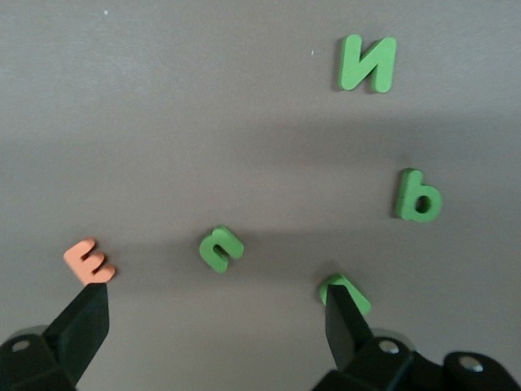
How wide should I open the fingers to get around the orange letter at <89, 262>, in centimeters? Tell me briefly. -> The orange letter at <89, 262> is roughly 2.3 centimeters across.
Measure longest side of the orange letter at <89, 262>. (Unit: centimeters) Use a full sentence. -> The actual length of the orange letter at <89, 262> is close to 3.2 centimeters.
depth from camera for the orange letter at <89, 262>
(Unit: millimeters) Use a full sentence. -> The distance from the camera to the orange letter at <89, 262> is 243 millimeters.
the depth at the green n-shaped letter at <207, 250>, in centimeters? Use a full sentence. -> The distance between the lens and the green n-shaped letter at <207, 250> is 24.0 centimeters.
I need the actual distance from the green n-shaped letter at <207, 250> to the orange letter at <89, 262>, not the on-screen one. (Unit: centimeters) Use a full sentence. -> The real-world distance between the green n-shaped letter at <207, 250> and the orange letter at <89, 262> is approximately 7.9 centimeters.
